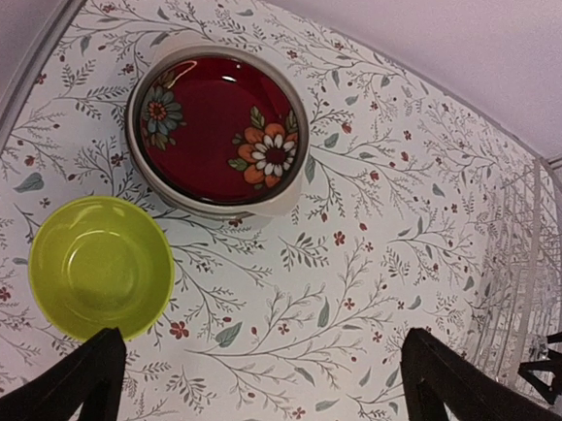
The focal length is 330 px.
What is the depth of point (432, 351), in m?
0.075
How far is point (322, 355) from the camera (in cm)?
33.2
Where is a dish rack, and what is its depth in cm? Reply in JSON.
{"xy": [527, 284], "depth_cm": 34.9}
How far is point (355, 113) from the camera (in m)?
0.445
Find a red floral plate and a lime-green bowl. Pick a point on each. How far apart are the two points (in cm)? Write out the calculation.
Red floral plate: pixel (220, 134), depth: about 31.6 cm
Lime-green bowl: pixel (102, 266), depth: about 24.9 cm
Gap in the image plane: about 14.9 cm
Depth gap = 31.6 - 24.9 = 6.7 cm
Straight-line distance = sqrt(gap in the image plane^2 + depth gap^2) = sqrt(14.9^2 + 6.7^2) = 16.3 cm
